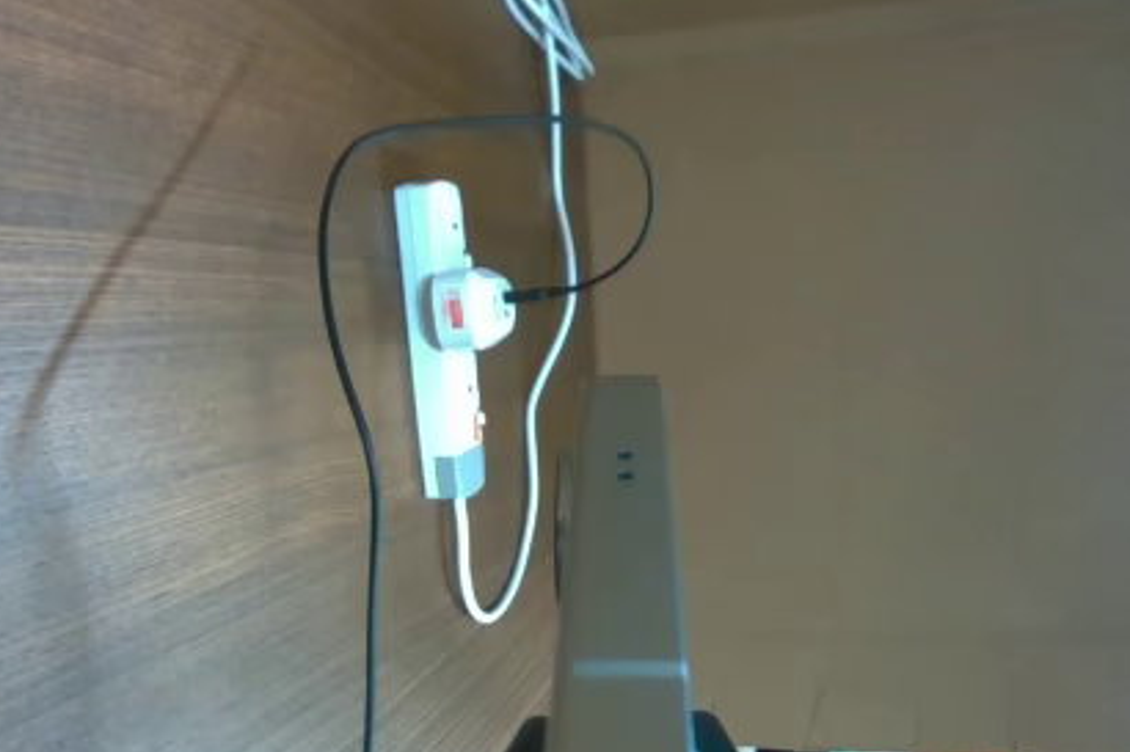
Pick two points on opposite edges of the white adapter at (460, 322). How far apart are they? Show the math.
Physical size ≈ 20.4 cm
Endpoints: (446, 183), (477, 490)
Apparent size = √((477 − 446)² + (490 − 183)²) = 309 px
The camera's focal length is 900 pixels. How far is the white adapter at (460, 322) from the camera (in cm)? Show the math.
Depth = focal length × physical size ÷ apparent size = 900 × 20.4 ÷ 309 = 59.4 cm
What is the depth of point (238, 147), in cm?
41.4
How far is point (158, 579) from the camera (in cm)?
36.4
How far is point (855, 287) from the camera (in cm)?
89.1
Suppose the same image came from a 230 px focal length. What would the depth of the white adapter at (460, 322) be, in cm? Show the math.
Depth = focal length × physical size ÷ apparent size = 230 × 20.4 ÷ 309 = 15.2 cm
